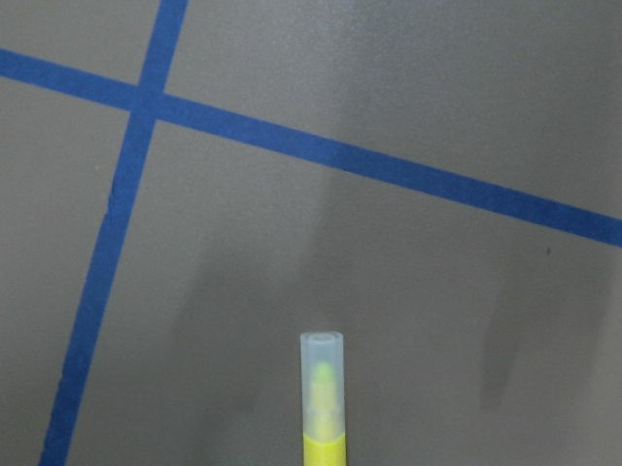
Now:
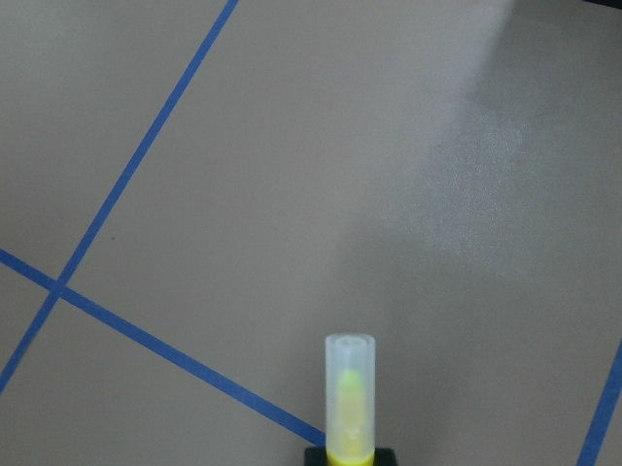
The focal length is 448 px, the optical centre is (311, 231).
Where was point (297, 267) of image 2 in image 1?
out of view
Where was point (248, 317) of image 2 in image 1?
out of view
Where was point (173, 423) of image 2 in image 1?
out of view
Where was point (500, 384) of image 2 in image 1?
out of view
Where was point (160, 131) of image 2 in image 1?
out of view
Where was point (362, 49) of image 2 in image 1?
out of view
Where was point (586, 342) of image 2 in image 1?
out of view
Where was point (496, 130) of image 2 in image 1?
out of view
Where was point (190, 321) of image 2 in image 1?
out of view
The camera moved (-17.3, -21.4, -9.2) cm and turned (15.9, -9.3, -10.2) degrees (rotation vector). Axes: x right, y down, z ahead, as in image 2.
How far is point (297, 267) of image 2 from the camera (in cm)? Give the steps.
Match in image 1: out of view, so can't triangulate
Depth ≈ 34.6 cm
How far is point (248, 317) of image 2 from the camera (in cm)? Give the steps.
Match in image 1: out of view, so can't triangulate
Depth ≈ 34.2 cm
